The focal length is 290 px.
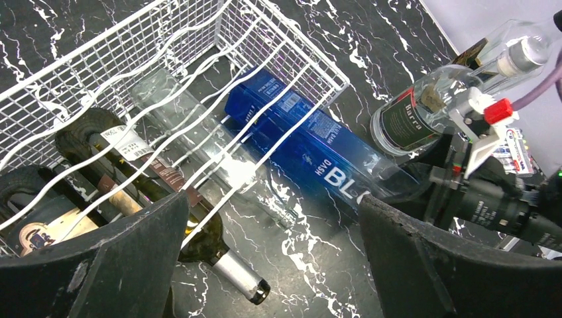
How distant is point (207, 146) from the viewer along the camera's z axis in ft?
1.149

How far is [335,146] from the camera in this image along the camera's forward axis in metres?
0.345

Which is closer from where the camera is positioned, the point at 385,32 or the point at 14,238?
the point at 14,238

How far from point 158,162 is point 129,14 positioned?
0.269 m

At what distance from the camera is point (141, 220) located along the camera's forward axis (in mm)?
99

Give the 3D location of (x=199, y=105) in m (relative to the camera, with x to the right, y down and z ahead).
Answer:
(-0.096, -0.070, 0.358)

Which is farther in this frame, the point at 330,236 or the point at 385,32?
the point at 385,32

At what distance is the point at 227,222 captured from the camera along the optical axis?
1.287 feet

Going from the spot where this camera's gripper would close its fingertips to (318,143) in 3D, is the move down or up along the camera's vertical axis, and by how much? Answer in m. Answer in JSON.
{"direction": "up", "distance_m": 0.040}

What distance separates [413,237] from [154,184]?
10.92 inches

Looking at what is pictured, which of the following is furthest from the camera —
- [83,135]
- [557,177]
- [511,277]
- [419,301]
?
[83,135]

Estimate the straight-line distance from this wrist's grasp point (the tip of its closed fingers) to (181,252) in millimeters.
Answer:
200

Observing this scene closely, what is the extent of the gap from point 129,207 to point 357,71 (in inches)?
16.94

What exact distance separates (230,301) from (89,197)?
0.709 feet

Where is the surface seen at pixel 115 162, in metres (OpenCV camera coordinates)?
(-0.169, 0.001, 0.300)

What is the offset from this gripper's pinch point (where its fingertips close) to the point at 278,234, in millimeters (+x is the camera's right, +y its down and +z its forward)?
(6, 85, 257)

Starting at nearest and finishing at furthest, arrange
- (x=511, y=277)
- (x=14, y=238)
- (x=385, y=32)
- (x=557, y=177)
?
(x=511, y=277)
(x=557, y=177)
(x=14, y=238)
(x=385, y=32)

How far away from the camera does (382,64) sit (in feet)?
1.771

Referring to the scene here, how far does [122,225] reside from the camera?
95 mm

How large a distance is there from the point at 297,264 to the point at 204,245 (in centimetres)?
15.2

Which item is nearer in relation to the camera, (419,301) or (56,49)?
(419,301)

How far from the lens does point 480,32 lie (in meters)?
0.593

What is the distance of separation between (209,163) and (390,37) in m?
0.448

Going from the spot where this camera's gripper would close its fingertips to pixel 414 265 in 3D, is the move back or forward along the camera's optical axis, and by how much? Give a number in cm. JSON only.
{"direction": "back", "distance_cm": 6.2}

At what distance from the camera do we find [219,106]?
0.432 metres

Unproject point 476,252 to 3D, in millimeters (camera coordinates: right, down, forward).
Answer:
(50, 23, 71)

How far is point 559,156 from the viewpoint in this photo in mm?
578
